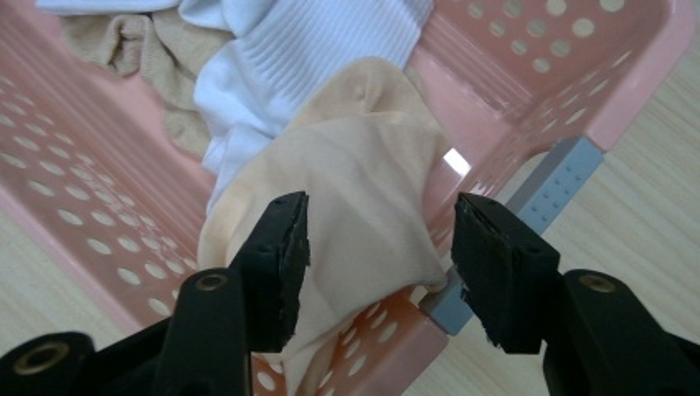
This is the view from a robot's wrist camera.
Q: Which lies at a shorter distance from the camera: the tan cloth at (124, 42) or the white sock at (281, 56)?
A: white sock
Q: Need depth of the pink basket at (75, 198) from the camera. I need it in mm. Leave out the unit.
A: 137
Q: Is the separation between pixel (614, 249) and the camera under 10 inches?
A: yes
